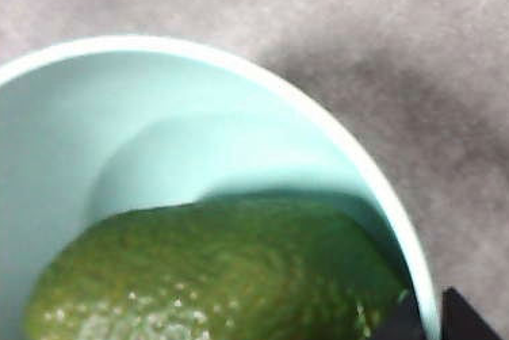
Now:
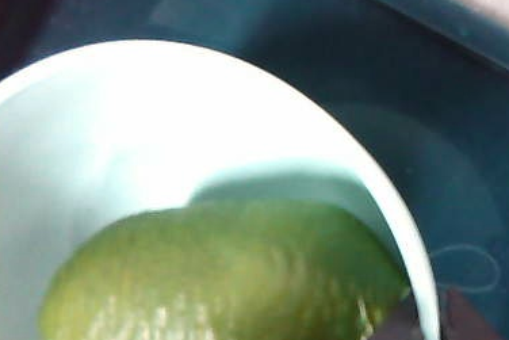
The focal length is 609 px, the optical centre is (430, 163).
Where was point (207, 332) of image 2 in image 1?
moved
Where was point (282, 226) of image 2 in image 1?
moved
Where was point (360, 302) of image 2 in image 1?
moved
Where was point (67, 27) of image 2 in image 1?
out of view
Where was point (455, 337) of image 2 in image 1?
on the gripper
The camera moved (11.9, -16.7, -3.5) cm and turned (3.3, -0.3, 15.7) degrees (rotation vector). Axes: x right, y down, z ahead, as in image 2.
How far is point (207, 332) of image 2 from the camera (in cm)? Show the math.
In image 1: it moved, so can't triangulate
Estimated depth: about 12.5 cm
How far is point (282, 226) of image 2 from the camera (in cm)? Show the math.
In image 1: it moved, so can't triangulate
Estimated depth: about 13.5 cm
